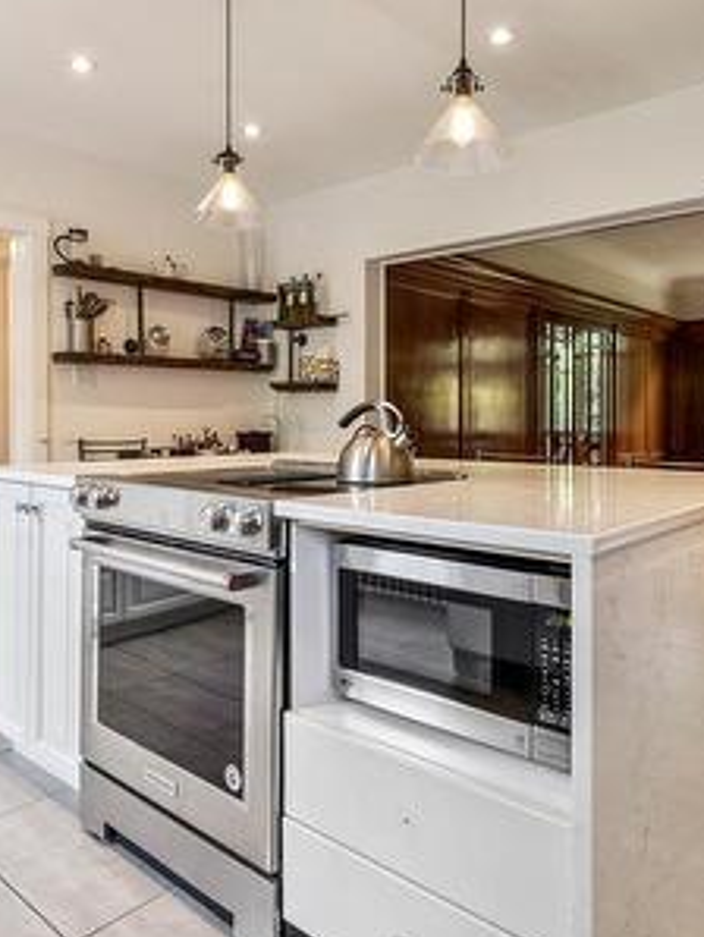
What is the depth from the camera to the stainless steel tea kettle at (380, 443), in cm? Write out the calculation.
Opposite edges: (376, 400), (376, 486)
Actual size across the line of sight ≈ 22.3 cm
Size in pixels = 486 - 400 = 86 px
Focal length ≈ 760 px
Depth = focal length · actual size / size in pixels = 760 · 22.3 / 86 = 197.1 cm
